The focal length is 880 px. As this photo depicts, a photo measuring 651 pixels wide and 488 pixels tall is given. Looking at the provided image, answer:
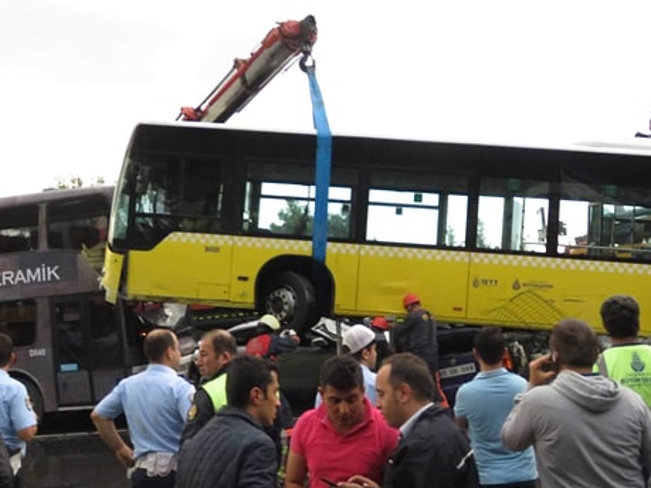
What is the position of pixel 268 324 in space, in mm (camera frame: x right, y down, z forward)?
(-752, 1060, 11595)

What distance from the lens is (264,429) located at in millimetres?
3699

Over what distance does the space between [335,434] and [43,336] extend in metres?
11.0

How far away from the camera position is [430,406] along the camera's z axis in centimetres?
349

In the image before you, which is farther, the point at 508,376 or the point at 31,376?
the point at 31,376

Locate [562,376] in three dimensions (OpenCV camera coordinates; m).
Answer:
(1.00, 0.56, 3.74)

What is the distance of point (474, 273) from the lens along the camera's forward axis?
39.9 feet

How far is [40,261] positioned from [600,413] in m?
11.5

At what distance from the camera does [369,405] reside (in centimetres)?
361

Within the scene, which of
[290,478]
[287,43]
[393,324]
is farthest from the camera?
[287,43]

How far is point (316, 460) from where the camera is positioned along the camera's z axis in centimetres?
362

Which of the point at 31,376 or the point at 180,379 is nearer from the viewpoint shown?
the point at 180,379

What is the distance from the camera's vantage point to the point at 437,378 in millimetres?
10592

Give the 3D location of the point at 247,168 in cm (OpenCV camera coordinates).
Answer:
(-109, -106, 1220)

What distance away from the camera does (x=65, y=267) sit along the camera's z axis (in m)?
13.7

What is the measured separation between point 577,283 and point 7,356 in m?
8.50

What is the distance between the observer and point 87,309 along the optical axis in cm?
1359

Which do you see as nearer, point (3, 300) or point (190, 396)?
point (190, 396)

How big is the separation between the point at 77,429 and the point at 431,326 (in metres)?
7.25

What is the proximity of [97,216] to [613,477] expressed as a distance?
1127 cm

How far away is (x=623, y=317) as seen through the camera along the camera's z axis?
4.65 m

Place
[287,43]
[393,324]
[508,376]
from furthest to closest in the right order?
[287,43], [393,324], [508,376]

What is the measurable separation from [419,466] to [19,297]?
1171cm
